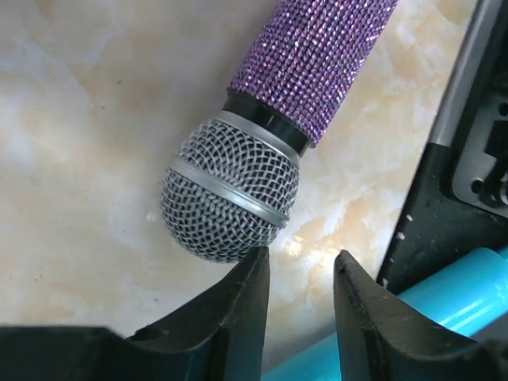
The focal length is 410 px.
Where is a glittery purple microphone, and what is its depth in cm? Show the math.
Pixel: (232, 177)
Edge pixels: (230, 83), (324, 131)
Apparent size = √((324 − 230)² + (131 − 83)²) = 106 px
Real size ≈ 3.8 cm
Depth = focal length × real size ÷ apparent size = 410 × 3.8 ÷ 106 = 14.7 cm
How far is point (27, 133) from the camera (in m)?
0.160
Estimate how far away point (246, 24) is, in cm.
17.5
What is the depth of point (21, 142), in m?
0.160
